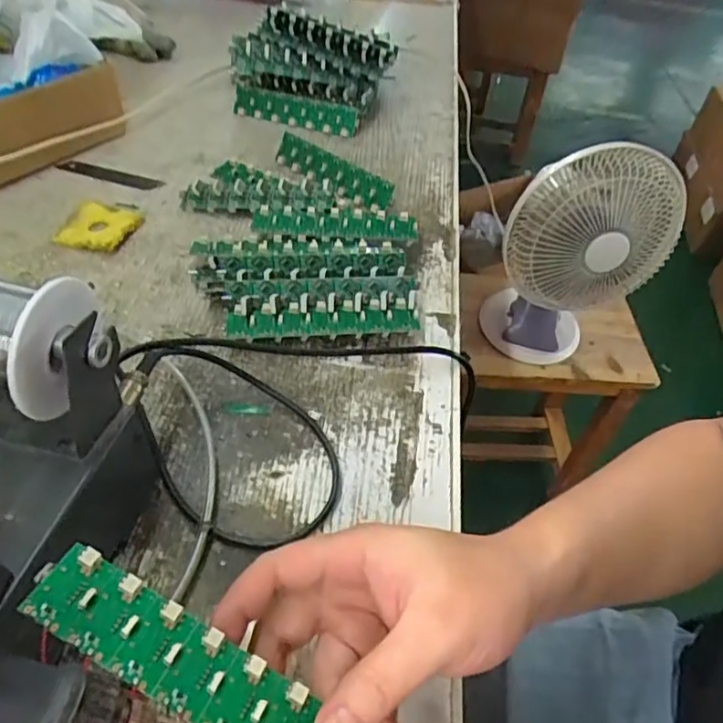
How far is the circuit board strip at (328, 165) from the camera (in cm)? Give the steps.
Opposite edges: (278, 147), (392, 202)
Actual span ~ 12.0 cm
Span in the image = sqrt((392 - 278)**2 + (202 - 147)**2) = 127 px
Focal length ~ 590 px
Distance = focal length * actual span / span in the image = 590 * 12.0 / 127 = 55.7 cm
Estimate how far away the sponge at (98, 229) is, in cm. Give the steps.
Opposite edges: (53, 241), (143, 216)
Actual span ~ 7.9 cm
Span in the image = sqrt((143 - 53)**2 + (241 - 216)**2) = 93 px
Distance = focal length * actual span / span in the image = 590 * 7.9 / 93 = 50.1 cm
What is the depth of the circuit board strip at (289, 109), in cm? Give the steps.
Opposite edges: (235, 98), (359, 124)
Actual span ~ 13.7 cm
Span in the image = sqrt((359 - 235)**2 + (124 - 98)**2) = 127 px
Distance = focal length * actual span / span in the image = 590 * 13.7 / 127 = 63.6 cm
